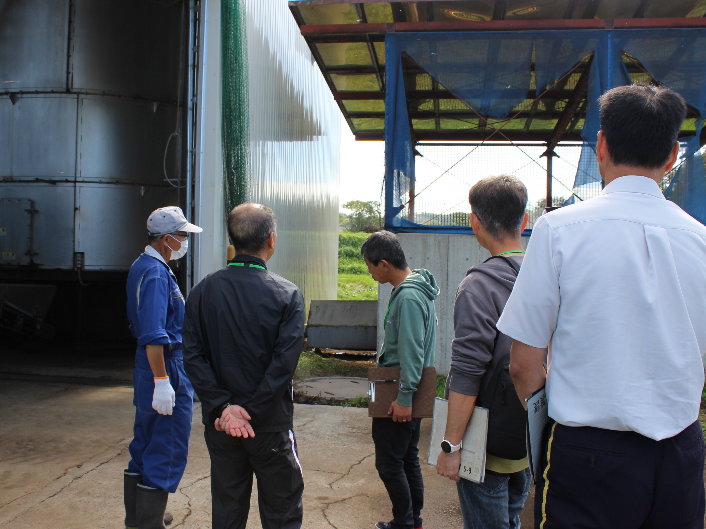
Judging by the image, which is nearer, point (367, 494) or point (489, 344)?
point (489, 344)

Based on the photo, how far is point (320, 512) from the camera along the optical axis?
3568 millimetres

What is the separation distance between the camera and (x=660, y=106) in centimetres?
157

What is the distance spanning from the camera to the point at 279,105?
9560mm

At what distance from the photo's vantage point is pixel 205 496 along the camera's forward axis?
371 cm

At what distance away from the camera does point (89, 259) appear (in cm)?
814

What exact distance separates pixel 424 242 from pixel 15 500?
514cm

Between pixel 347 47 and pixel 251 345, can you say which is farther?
pixel 347 47

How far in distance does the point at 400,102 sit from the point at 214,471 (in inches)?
233

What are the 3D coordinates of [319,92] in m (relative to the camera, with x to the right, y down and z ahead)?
(-0.81, -4.11, 13.84)

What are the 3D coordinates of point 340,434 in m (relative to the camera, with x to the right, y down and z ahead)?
(-0.12, 1.54, 5.17)

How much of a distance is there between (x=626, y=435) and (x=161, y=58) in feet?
28.9

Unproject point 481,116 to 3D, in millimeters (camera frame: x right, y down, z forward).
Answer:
(1621, -1879, 7491)

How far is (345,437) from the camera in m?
5.10

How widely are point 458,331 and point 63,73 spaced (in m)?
8.04

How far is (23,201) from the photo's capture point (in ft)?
26.2

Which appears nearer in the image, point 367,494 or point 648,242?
point 648,242

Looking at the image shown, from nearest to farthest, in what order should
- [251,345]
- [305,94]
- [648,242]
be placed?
1. [648,242]
2. [251,345]
3. [305,94]

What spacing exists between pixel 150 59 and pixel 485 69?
488cm

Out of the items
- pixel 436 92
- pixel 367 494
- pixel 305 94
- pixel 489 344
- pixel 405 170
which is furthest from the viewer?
pixel 305 94

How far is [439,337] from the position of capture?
23.6 ft

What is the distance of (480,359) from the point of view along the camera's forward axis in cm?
198

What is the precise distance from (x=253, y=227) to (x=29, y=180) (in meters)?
7.04
